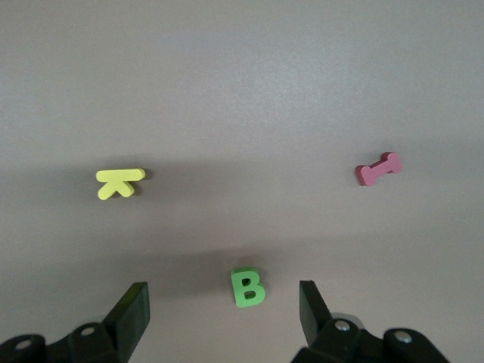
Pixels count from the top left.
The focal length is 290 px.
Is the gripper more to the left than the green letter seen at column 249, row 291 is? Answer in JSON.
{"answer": true}
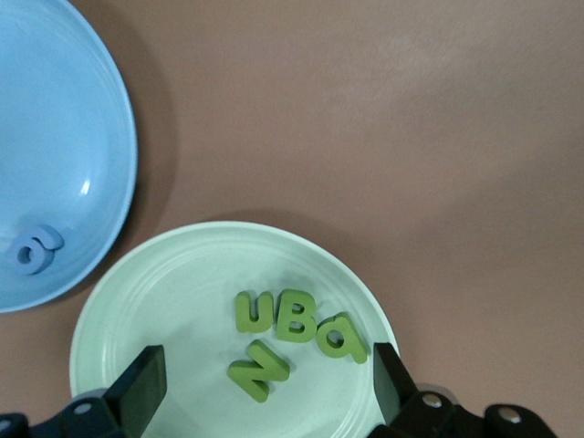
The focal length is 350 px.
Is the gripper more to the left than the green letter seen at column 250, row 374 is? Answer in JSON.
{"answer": false}
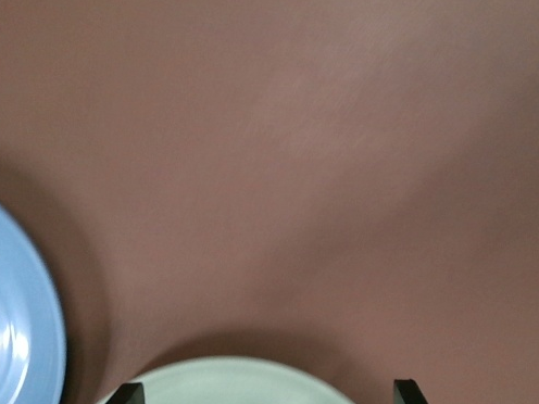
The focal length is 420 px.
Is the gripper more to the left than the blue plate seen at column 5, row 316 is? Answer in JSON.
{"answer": false}
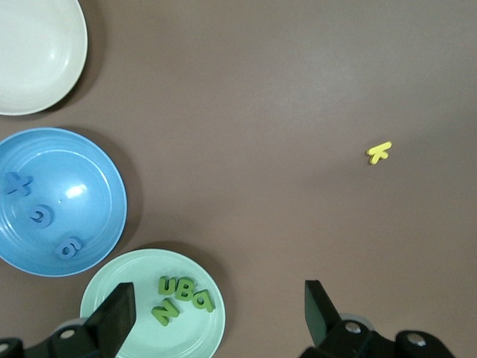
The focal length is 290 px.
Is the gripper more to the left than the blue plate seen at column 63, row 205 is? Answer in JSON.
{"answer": false}
